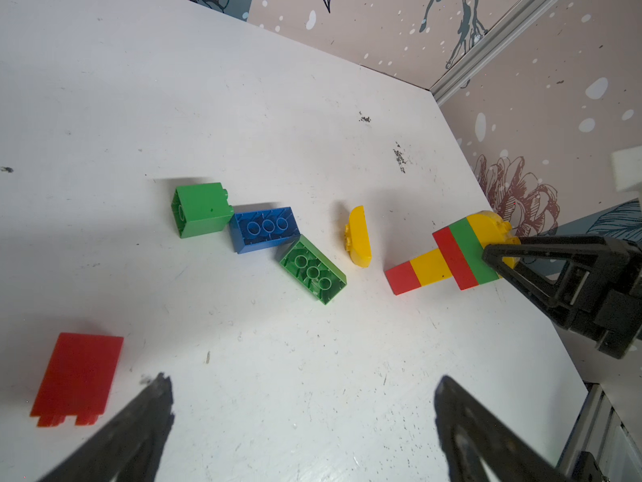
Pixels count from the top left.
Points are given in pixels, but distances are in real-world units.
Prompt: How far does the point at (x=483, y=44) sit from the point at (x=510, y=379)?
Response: about 69.1 centimetres

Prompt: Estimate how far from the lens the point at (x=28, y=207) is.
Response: about 17.5 centimetres

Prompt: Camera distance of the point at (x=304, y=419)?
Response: about 23.4 centimetres

